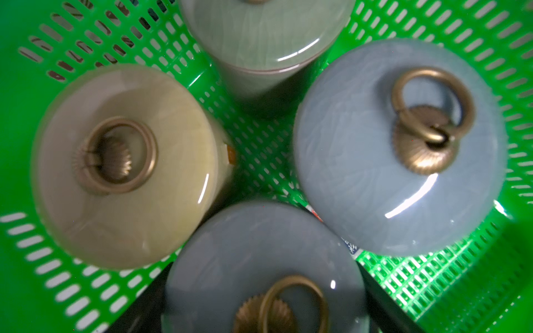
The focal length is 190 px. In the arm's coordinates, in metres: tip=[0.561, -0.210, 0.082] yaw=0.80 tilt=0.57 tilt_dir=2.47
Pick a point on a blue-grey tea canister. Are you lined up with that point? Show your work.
Blue-grey tea canister: pixel (259, 250)
Going straight down, the gripper lands at: (263, 268)
Error right in the picture ≈ 0.002 m
Error up in the picture ≈ 0.018 m
Picture right, in the arm's axes = (cos(yaw), sin(yaw)) = (cos(0.80), sin(0.80)) = (0.697, 0.717)
Picture up, in the arm's axes = (-sin(yaw), cos(yaw)) = (-0.717, 0.697)
Move = error right * picture right + error up * picture up = 0.002 * (0.697, 0.717) + 0.018 * (-0.717, 0.697) = (-0.012, 0.014) m
Goal = tip + move = (0.561, -0.210) + (-0.012, 0.014) = (0.549, -0.196) m
Length of the move = sqrt((-0.012)^2 + 0.014^2) = 0.018 m
Lined up (within 0.02 m)? 0.018 < 0.02, so yes
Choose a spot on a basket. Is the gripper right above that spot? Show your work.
Basket: pixel (433, 288)
Going straight down, the gripper lands at: (263, 268)
Error right in the picture ≈ 0.130 m
Error up in the picture ≈ -0.038 m
Picture right, in the arm's axes = (cos(yaw), sin(yaw)) = (cos(0.80), sin(0.80)) = (0.697, 0.717)
Picture up, in the arm's axes = (-sin(yaw), cos(yaw)) = (-0.717, 0.697)
Move = error right * picture right + error up * picture up = 0.130 * (0.697, 0.717) + (-0.038) * (-0.717, 0.697) = (0.118, 0.067) m
Goal = tip + move = (0.561, -0.210) + (0.118, 0.067) = (0.679, -0.143) m
Length of the move = sqrt(0.118^2 + 0.067^2) = 0.136 m
Lined up (within 0.02 m)? 0.136 >= 0.02, so no
